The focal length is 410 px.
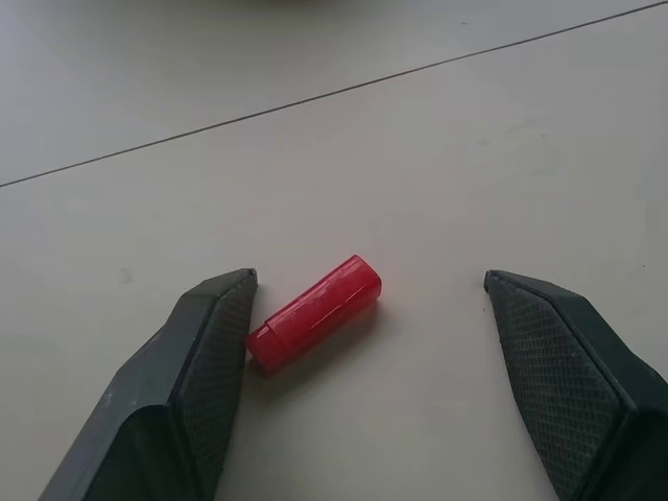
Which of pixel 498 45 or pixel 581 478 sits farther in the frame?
pixel 498 45

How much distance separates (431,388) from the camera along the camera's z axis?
92 millimetres

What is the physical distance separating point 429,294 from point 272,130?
7.3 centimetres

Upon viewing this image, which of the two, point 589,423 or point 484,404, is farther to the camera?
point 484,404

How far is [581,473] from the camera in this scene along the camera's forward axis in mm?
63

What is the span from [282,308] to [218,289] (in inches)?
0.90

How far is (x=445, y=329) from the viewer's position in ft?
0.323

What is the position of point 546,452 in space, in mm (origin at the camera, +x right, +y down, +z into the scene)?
(38, 36, 73)

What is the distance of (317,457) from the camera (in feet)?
0.278

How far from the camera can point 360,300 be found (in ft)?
0.306

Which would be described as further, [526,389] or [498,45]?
[498,45]

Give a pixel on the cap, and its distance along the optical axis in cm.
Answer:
(314, 314), 9.0 cm

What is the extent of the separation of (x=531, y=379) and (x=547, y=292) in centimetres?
1.7

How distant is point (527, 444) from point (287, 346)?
54 millimetres

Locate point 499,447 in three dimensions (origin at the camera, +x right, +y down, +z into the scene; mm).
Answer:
(34, 41, 85)

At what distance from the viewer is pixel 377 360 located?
3.73 inches

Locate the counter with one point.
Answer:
(438,157)

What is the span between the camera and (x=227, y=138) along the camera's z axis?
131mm

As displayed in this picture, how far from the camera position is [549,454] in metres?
0.072
